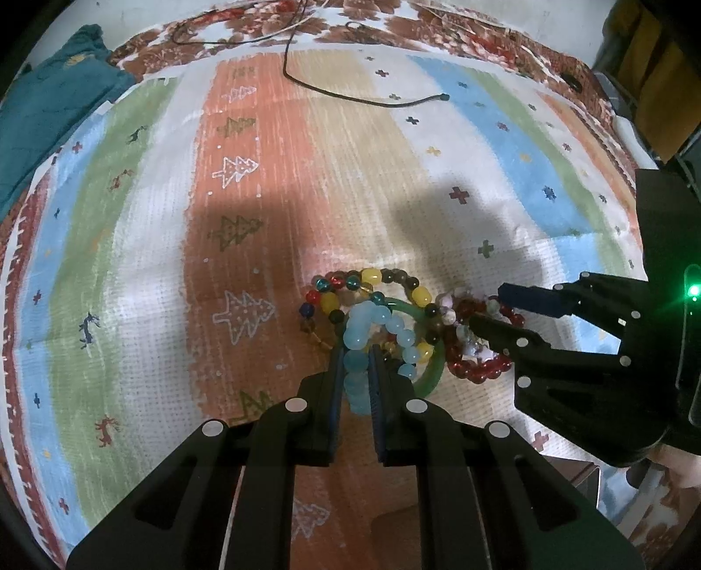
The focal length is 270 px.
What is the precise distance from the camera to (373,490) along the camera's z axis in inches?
5.25

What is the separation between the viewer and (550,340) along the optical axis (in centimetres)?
18.4

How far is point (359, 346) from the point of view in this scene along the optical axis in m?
0.121

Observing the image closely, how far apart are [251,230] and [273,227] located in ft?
0.054

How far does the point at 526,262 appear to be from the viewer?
0.663 feet

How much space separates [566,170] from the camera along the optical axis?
28.0cm

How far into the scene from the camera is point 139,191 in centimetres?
17.9

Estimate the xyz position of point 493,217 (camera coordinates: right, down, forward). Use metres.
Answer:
(0.125, -0.066, 0.215)

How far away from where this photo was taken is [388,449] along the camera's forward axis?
0.064 metres

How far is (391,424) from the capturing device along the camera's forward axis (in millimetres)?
72

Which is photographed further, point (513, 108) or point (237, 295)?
point (513, 108)

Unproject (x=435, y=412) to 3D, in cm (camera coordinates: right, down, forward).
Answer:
(2.4, 3.7, 7.3)

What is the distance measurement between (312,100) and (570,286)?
0.986ft

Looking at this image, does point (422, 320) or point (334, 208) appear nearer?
point (422, 320)

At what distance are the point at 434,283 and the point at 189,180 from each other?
22.1cm

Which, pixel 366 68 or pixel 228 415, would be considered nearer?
pixel 228 415

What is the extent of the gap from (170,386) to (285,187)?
170 mm
